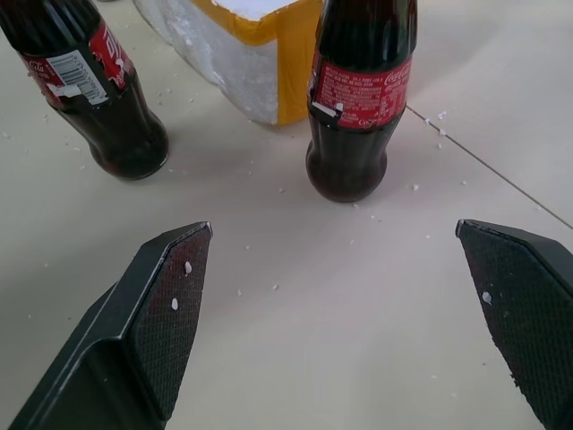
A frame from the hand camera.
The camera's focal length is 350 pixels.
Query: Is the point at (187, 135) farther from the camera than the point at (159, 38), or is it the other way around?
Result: As for the point at (187, 135) and the point at (159, 38), the farther away is the point at (159, 38).
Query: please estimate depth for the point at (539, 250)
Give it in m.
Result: The z-distance from the camera to the point at (539, 250) is 0.072 metres.
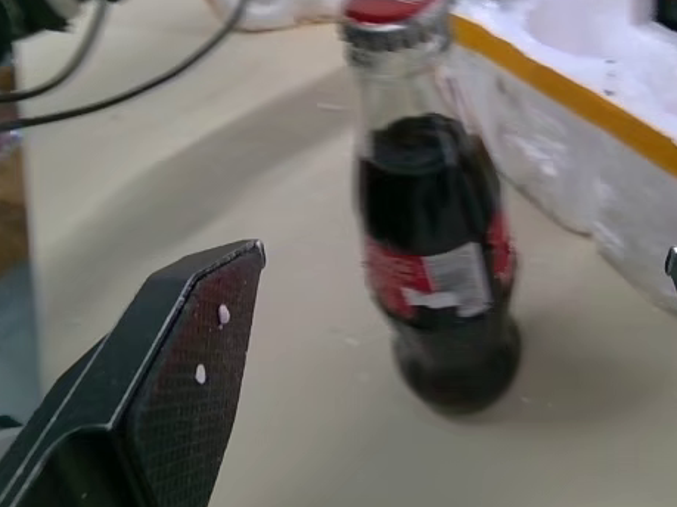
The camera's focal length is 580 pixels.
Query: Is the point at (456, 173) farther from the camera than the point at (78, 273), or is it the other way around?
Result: As for the point at (456, 173) and the point at (78, 273), the farther away is the point at (78, 273).
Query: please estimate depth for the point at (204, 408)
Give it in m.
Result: The z-distance from the camera to the point at (204, 408) is 0.075 metres.
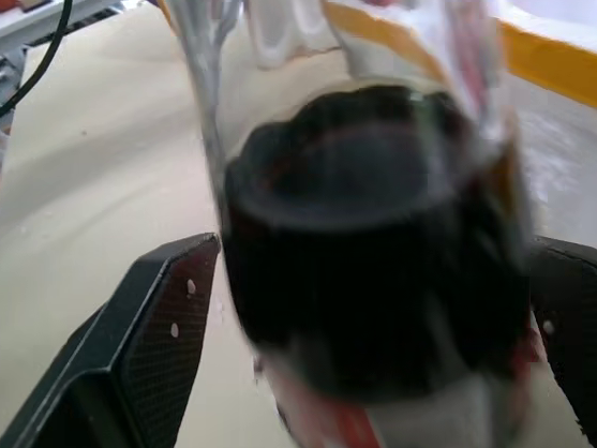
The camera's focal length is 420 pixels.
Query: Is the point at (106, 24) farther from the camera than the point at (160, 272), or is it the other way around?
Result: As for the point at (106, 24) and the point at (160, 272), the farther away is the point at (106, 24).
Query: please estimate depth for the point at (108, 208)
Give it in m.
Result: The z-distance from the camera to the point at (108, 208) is 0.285 metres.
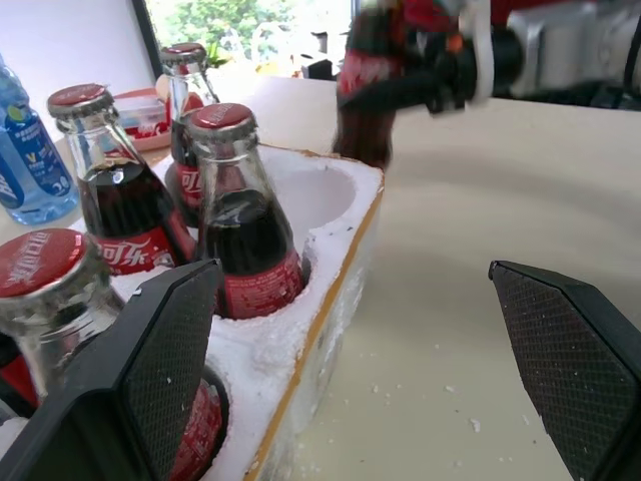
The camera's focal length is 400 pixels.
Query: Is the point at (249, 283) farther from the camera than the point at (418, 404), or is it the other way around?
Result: As for the point at (249, 283) and the point at (418, 404), the farther away is the point at (418, 404).
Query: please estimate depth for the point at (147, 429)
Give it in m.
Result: The z-distance from the camera to the point at (147, 429) is 0.063 metres.
